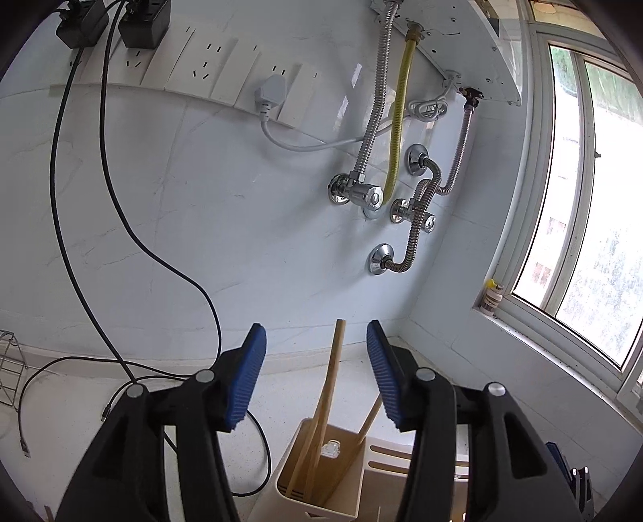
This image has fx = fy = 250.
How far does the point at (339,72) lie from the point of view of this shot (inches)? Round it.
10 inches from the camera.
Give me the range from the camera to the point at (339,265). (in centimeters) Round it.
Estimated at 42 centimeters.
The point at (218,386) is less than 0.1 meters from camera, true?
yep
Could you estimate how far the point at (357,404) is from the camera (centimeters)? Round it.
I'd say 41 centimeters.
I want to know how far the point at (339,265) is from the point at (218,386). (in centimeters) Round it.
Roughly 36 centimeters in a straight line.
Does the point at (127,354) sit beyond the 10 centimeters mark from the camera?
yep
